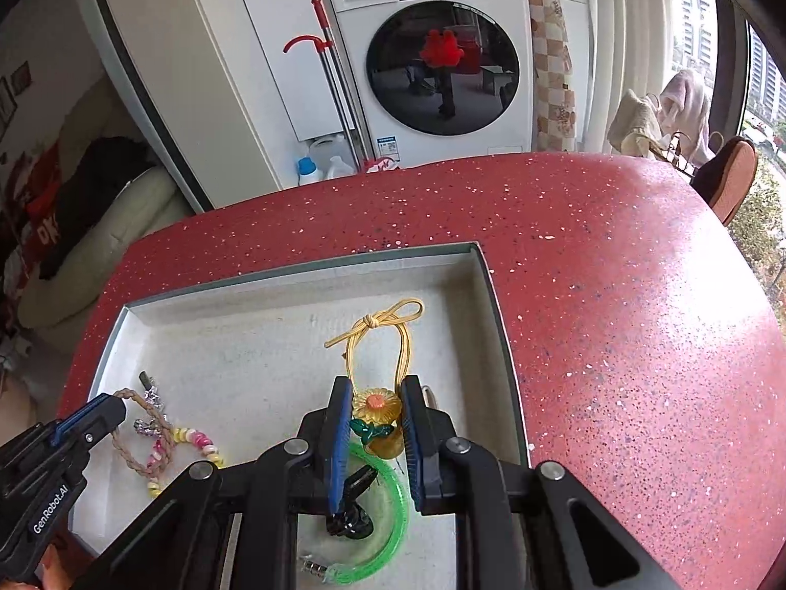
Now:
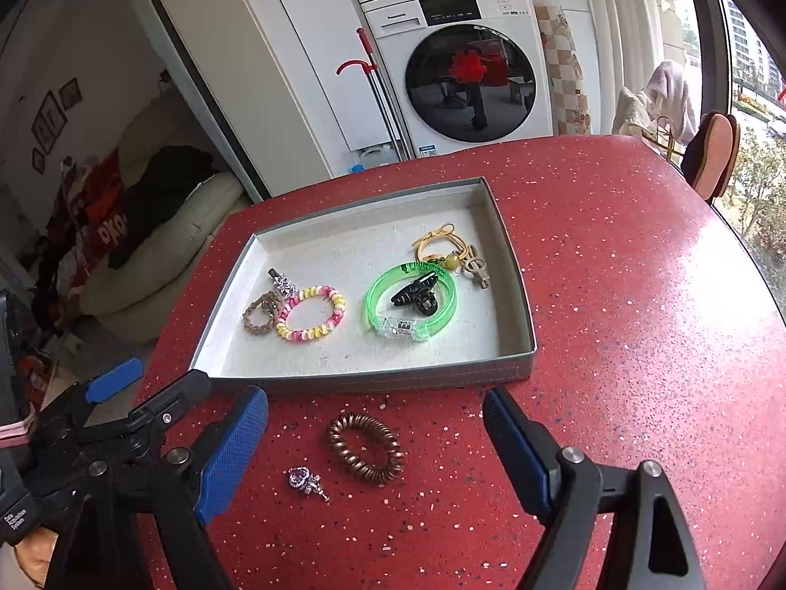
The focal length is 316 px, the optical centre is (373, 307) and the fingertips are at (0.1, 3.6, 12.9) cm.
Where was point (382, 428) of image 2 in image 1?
out of view
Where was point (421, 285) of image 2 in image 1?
[348, 494]
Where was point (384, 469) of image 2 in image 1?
out of view
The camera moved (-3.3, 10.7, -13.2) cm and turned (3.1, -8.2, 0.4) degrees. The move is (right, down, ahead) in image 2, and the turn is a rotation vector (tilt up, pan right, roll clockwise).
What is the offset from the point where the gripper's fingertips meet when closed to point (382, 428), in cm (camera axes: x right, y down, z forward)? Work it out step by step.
In image 1: out of view, so can't triangulate
Estimated depth ≈ 19.0 cm
Right of the camera ≈ 0.5 cm
Down from the camera ≈ 7.7 cm
From the fingertips = (right, down, depth) − fingertips = (0.5, 7.7, 19.0) − (0.1, 3.6, 12.9) = (0.4, 4.1, 6.1) cm
Is that point where the fingertips would close? no
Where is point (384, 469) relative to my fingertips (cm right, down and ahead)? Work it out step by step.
In image 1: out of view, so can't triangulate
Estimated depth ≈ 17.8 cm
Right of the camera ≈ 0.6 cm
Down from the camera ≈ 10.0 cm
From the fingertips = (right, down, depth) − fingertips = (0.6, 10.0, 17.8) − (0.1, 3.6, 12.9) = (0.5, 6.4, 4.9) cm
Is that point where the fingertips would close? no
